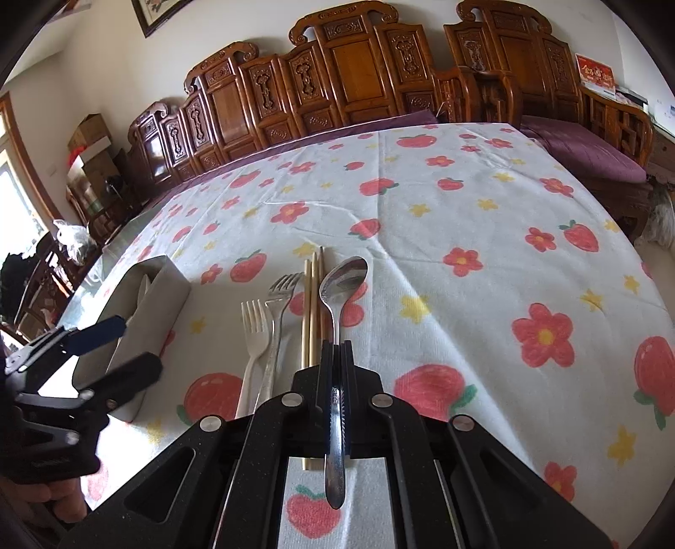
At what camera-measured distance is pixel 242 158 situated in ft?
3.89

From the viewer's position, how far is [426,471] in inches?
1.88

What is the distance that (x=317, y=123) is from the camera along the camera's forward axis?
1065 mm

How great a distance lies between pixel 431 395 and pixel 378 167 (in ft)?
1.13

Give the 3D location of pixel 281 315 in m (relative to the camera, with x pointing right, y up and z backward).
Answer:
(-0.048, -0.026, -0.225)

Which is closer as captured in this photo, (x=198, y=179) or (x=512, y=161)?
(x=512, y=161)

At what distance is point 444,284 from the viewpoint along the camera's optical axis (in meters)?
0.20

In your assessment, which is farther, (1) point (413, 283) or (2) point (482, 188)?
(2) point (482, 188)

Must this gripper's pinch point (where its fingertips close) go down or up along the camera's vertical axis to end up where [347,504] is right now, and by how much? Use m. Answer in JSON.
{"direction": "down", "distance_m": 0.092}

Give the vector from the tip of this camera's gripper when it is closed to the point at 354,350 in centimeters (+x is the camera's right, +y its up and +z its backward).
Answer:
(1.2, -1.1, -5.6)

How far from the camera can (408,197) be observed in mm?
298

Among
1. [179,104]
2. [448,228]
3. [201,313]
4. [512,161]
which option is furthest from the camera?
[179,104]

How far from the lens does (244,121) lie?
3.649 ft

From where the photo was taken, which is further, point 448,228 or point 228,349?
point 448,228

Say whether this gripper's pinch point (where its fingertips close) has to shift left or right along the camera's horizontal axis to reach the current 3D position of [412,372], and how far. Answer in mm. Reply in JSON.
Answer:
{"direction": "right", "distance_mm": 50}

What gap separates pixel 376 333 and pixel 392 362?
27 millimetres

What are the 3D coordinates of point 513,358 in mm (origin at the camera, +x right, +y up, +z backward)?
(119, -50, -141)

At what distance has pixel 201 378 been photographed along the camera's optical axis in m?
0.20

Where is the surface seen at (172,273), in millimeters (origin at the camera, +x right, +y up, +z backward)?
(-198, 15, -270)

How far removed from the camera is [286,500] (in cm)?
12.0

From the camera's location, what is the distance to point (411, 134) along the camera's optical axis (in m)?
0.46

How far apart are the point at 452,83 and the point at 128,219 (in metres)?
1.95

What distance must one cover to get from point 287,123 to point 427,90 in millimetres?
684

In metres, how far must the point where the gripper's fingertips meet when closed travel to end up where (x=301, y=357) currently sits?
0.07

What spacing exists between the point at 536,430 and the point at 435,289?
5.28 inches

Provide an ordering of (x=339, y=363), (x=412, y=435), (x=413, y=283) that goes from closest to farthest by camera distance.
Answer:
(x=412, y=435) → (x=339, y=363) → (x=413, y=283)

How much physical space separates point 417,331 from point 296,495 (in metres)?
0.14
